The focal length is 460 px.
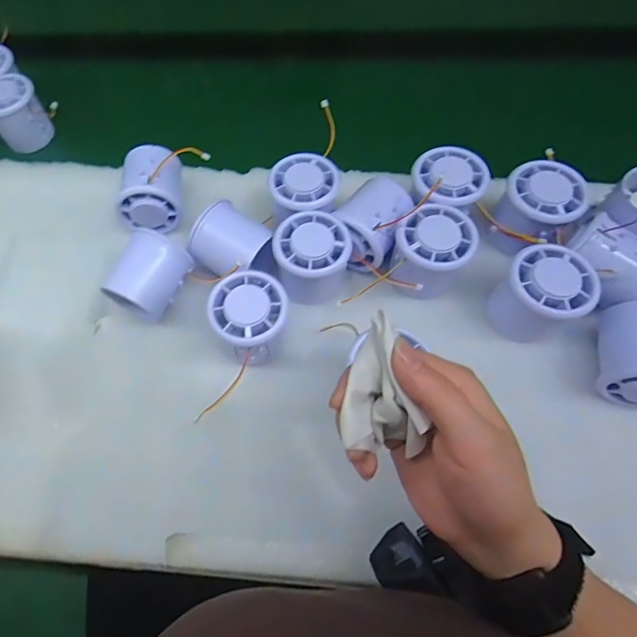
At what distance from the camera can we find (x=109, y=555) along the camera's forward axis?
29.6 cm

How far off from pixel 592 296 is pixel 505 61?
2.977ft

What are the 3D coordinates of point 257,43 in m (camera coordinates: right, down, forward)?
(-0.124, -0.551, 0.891)

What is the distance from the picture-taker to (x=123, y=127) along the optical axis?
0.937 metres

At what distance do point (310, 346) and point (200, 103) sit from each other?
81.2 centimetres

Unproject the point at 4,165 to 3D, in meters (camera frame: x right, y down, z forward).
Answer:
(-0.315, -0.154, 0.420)

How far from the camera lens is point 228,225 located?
348 millimetres

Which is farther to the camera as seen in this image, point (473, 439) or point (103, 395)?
point (103, 395)

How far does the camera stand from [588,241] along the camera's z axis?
0.354m

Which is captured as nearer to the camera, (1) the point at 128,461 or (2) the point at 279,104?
(1) the point at 128,461

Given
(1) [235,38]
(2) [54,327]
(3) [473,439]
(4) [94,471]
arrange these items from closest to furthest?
(3) [473,439]
(4) [94,471]
(2) [54,327]
(1) [235,38]

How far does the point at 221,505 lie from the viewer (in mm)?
313

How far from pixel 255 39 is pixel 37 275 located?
738 mm

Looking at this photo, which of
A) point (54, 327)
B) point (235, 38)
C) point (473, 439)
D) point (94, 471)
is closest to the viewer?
point (473, 439)

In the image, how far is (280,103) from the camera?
3.237 ft

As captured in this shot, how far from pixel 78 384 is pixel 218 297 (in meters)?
0.136

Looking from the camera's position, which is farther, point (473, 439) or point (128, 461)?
point (128, 461)

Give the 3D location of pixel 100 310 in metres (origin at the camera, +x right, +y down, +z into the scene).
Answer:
(-0.181, -0.007, 0.361)

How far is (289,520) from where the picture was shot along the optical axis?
0.312 meters

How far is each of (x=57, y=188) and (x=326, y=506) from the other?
0.371 m

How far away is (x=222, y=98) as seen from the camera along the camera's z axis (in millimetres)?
965

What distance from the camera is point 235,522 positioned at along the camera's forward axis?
309 mm

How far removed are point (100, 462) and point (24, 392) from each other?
0.279 ft
